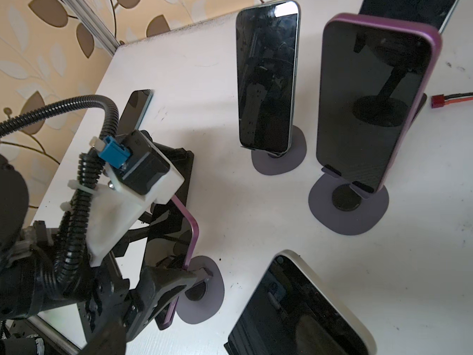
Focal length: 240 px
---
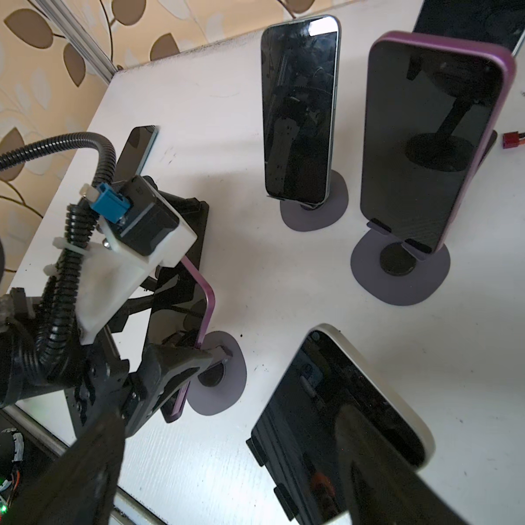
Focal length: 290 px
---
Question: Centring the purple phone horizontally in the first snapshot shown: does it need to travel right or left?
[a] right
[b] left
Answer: b

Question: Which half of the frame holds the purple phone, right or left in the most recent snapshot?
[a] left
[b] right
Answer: b

